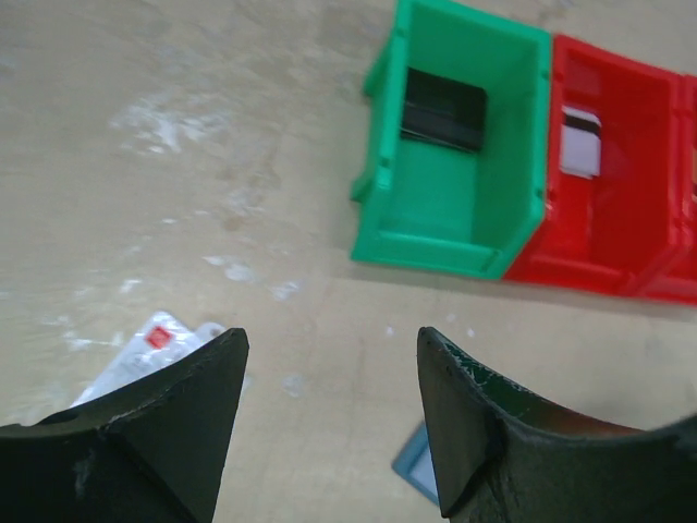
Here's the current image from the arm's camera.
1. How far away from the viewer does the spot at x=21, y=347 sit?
The depth is 10.7 inches.
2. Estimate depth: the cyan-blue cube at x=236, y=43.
I can't spot any cyan-blue cube.
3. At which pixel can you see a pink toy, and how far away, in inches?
I don't see a pink toy.
